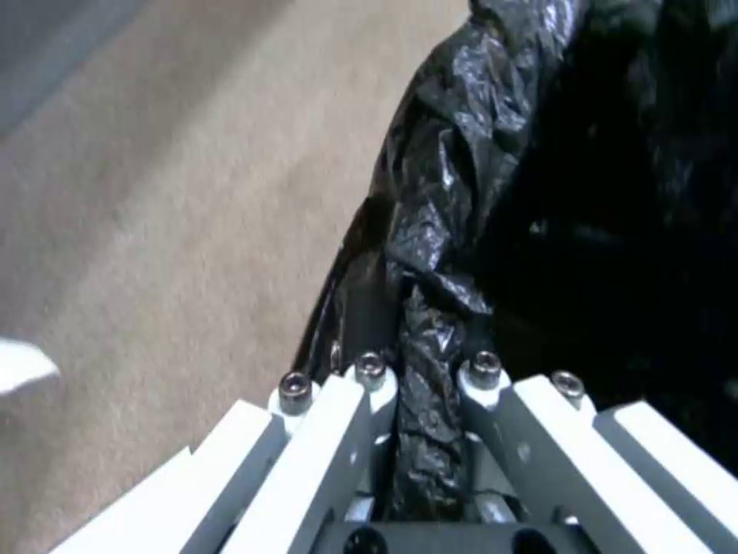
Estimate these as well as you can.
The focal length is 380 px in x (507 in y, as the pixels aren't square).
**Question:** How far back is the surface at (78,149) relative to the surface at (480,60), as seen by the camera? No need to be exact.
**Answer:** The surface at (78,149) is farther by 35 cm.

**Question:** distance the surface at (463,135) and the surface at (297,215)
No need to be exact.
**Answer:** It comes to 38 cm.

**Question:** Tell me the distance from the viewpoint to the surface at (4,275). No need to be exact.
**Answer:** Its depth is about 42 cm.

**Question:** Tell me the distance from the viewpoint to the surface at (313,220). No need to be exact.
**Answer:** I'd say 49 cm.

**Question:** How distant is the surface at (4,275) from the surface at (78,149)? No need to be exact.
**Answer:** Just about 15 cm.

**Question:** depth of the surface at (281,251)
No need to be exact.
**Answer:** Close to 47 cm.

